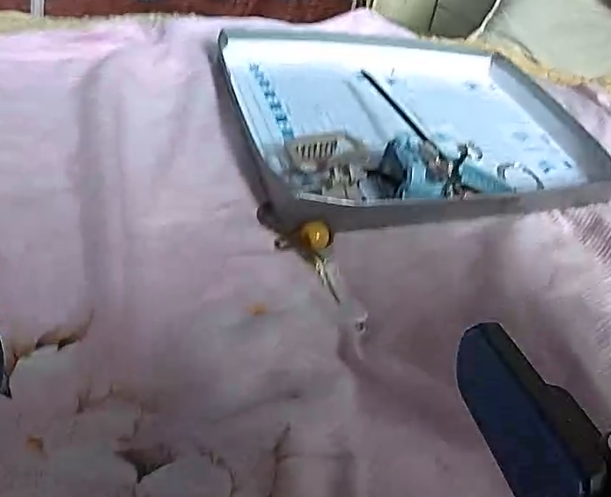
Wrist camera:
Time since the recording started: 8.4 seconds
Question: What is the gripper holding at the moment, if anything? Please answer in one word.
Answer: Nothing

Question: I'd like to know the distance between the yellow bead seen at (x=315, y=235) and the surface at (x=139, y=274). (Unit: cm)
Answer: 11.0

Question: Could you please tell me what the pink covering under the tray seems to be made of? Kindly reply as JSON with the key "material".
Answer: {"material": "fabric"}

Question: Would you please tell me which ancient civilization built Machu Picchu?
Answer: Machu Picchu was built by the Inca civilization.

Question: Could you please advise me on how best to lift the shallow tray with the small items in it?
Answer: Please grip it firmly by its raised rim and keep it level so that the small items don't slide out.

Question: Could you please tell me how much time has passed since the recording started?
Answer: 8.4 seconds have passed since the recording started.

